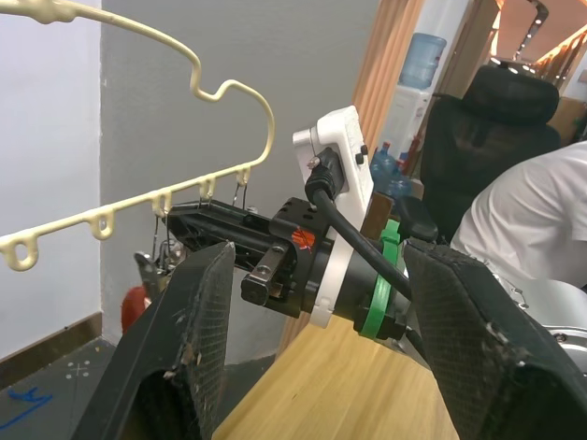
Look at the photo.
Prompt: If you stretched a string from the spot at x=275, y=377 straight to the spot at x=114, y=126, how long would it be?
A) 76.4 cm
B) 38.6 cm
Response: A

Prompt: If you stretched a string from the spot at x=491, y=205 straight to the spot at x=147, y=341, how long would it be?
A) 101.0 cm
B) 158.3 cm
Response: A

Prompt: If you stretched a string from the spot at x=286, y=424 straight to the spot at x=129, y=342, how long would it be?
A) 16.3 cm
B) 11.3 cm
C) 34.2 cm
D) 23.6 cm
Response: C

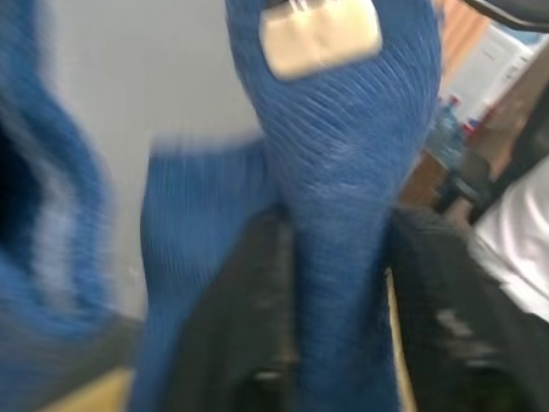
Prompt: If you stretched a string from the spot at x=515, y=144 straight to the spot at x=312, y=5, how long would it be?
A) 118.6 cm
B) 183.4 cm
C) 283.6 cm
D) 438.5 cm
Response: A

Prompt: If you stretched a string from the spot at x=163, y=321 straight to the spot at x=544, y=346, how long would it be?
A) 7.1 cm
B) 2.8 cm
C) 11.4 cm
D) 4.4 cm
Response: A

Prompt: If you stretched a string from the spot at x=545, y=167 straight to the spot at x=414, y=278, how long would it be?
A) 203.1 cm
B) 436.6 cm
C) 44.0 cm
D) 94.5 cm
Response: D

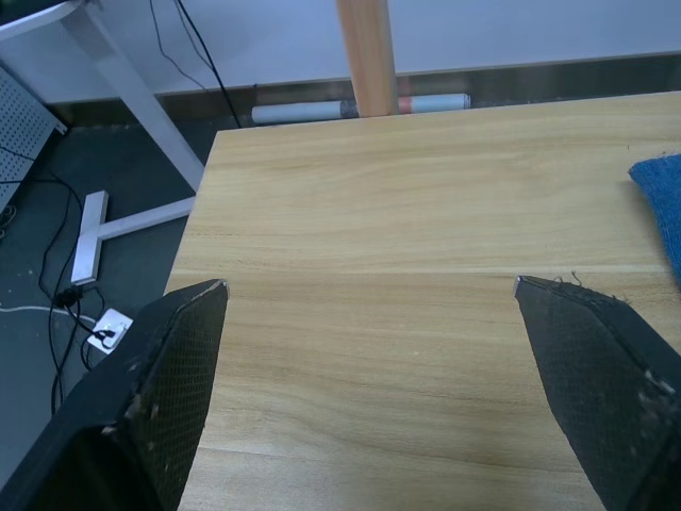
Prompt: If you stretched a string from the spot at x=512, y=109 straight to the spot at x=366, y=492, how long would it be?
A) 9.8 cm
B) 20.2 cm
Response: B

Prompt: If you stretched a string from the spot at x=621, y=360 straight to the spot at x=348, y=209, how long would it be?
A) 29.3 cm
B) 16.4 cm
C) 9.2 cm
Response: B

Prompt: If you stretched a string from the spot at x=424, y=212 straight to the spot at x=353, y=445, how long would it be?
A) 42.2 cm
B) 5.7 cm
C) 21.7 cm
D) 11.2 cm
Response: D

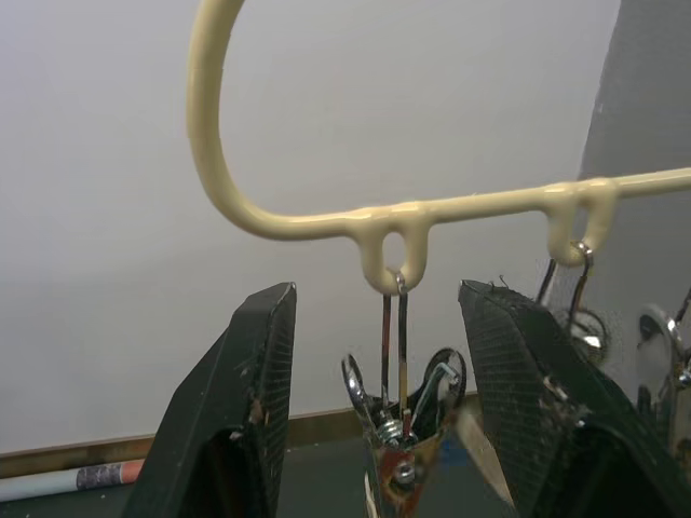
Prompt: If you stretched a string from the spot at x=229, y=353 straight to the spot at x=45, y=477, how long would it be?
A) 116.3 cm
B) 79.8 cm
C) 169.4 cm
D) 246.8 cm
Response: A

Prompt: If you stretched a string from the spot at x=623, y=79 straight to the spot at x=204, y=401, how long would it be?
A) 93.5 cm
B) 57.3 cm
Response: A

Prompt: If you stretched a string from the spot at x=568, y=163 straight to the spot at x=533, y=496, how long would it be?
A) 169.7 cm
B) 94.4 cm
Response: B

